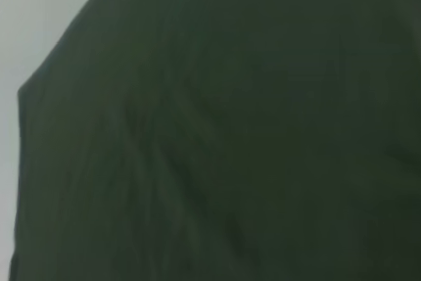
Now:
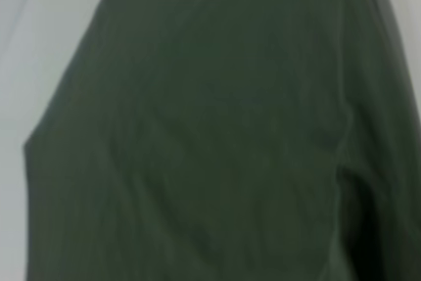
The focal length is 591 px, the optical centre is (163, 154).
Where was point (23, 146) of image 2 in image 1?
[19, 91]
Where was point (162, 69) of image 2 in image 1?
[197, 34]
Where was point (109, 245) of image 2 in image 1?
[120, 212]
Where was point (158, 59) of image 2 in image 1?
[193, 22]
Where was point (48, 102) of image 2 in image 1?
[51, 47]
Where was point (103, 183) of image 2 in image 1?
[116, 146]
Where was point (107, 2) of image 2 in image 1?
out of view
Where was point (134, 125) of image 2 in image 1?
[159, 90]
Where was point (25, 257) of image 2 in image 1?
[15, 208]
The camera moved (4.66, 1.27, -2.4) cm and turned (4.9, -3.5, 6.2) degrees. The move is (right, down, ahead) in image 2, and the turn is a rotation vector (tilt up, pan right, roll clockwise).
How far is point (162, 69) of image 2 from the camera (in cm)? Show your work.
In image 1: (197, 34)
Lens distortion: small
Without the rotation = (197, 34) rotated by (-4.9, 3.5, -6.2) degrees = (222, 80)
Disparity in x = 222 − 162 = 60 px
Pixels from centre = 222 − 163 = 59 px
Depth = (focal length × move right − pixels from centre × move ahead) ÷ disparity = (591 × 4.66 − 59 × (-2.4)) ÷ 60 = (2754.06 − (-141.6)) ÷ 60 = 2895.66 ÷ 60 = 48.3 cm
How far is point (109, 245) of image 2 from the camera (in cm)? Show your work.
In image 1: (120, 212)
Lens distortion: small
Without the rotation = (120, 212) rotated by (-4.9, 3.5, -6.2) degrees = (165, 266)
Disparity in x = 165 − 109 = 56 px
Pixels from centre = 165 − 163 = 2 px
Depth = (focal length × move right − pixels from centre × move ahead) ÷ disparity = (591 × 4.66 − 2 × (-2.4)) ÷ 56 = (2754.06 − (-4.8)) ÷ 56 = 2758.86 ÷ 56 = 49.3 cm
